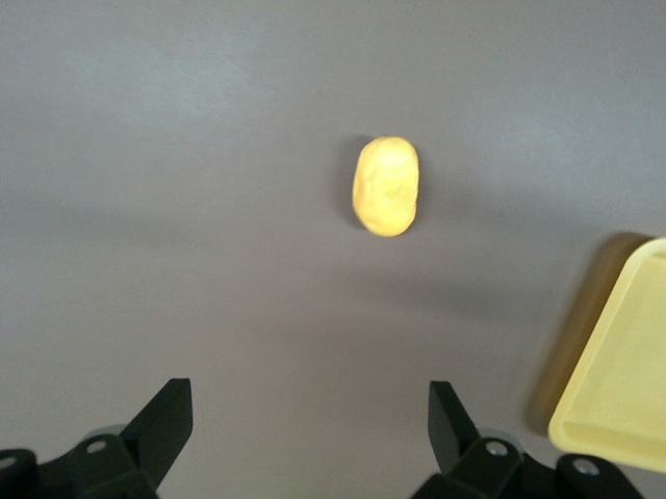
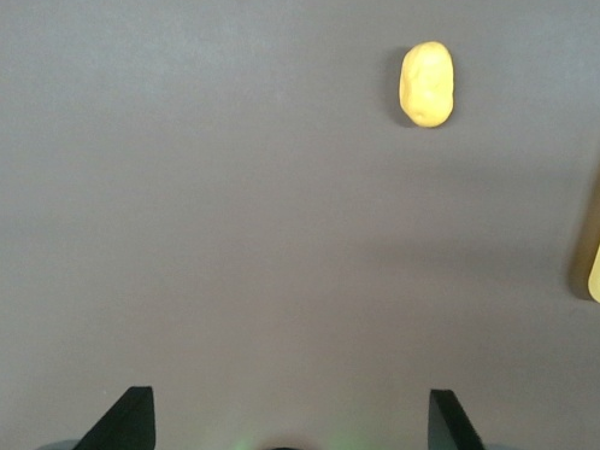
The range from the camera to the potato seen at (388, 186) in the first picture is thirty-five centimetres.
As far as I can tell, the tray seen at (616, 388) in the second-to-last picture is forty-five centimetres from the camera.
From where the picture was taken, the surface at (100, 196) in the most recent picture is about sixty-three centimetres away.
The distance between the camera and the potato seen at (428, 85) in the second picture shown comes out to fifty-two centimetres.
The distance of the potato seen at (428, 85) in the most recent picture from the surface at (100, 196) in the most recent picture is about forty-four centimetres.
